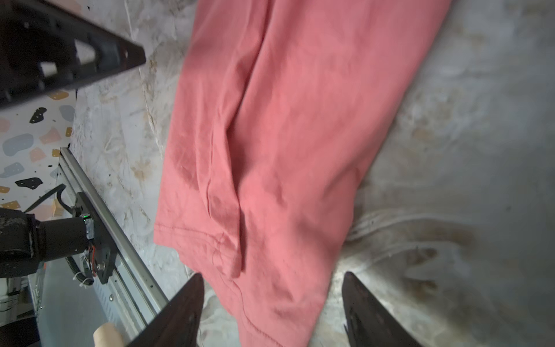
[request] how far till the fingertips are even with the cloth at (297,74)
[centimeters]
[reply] 8.7 centimeters
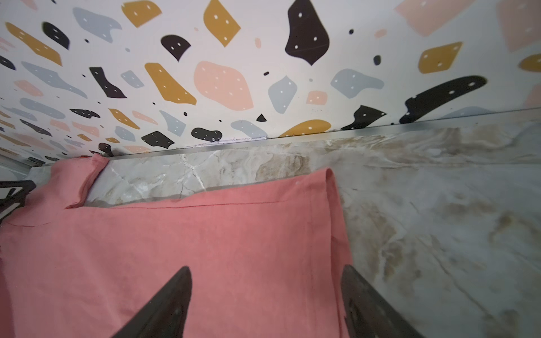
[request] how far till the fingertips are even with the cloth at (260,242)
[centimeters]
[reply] 5.4 centimeters
